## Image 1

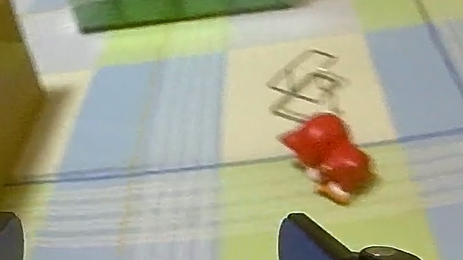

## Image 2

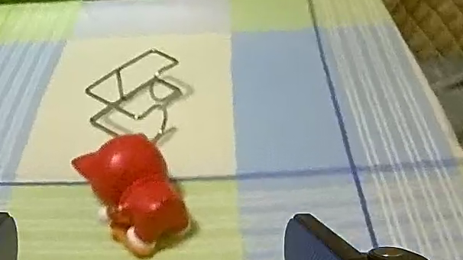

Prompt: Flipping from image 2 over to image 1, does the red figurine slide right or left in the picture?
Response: Right.

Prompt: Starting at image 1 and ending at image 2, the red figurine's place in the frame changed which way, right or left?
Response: Left.

